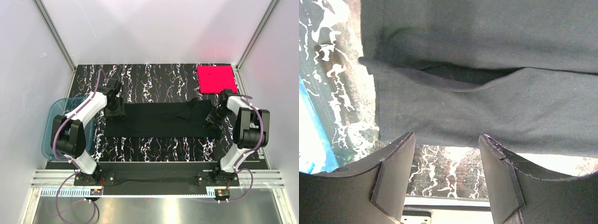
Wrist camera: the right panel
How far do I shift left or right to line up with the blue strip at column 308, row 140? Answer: 5.9 inches to the left.
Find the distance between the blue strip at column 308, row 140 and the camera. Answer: Around 7.6 inches.
